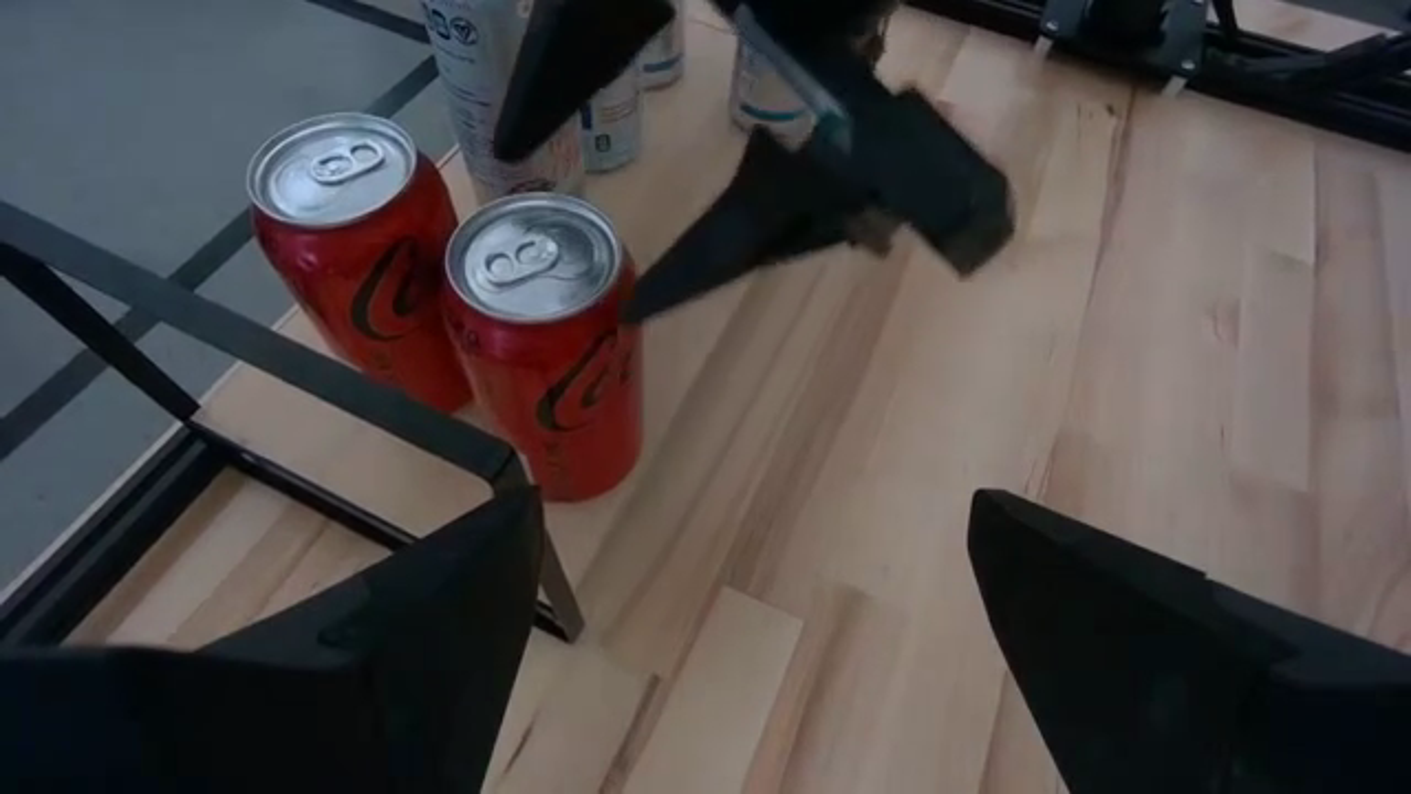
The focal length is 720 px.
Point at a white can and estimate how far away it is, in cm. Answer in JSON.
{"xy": [658, 67], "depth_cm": 44.9}
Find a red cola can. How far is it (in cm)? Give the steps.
Position in the image: (541, 276)
Opposite edges: (461, 353), (637, 341)
Size in pixels = sqrt((637 - 461)**2 + (353 - 341)**2) = 176 px
True size ~ 5.5 cm
Depth = focal length * true size / size in pixels = 720 * 5.5 / 176 = 22.5 cm
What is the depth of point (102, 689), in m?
0.033
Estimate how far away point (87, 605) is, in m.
0.316
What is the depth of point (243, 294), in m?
1.460
